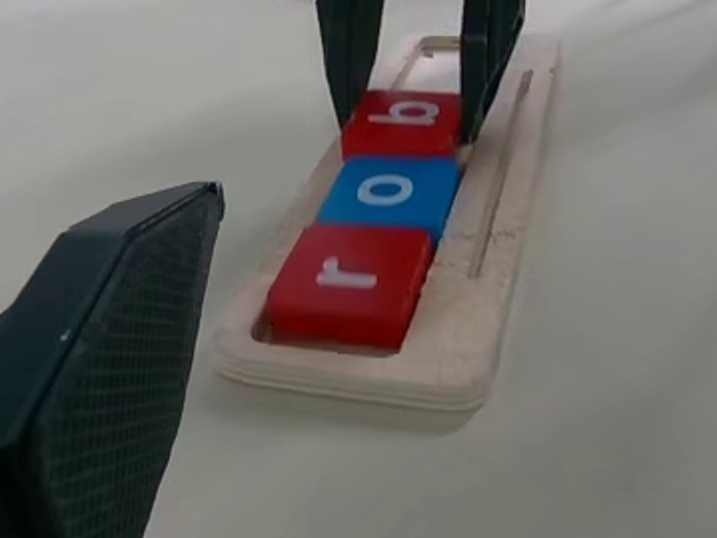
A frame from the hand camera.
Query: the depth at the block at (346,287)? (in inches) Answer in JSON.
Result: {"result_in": 7}
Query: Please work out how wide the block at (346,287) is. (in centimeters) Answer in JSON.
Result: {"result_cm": 3}
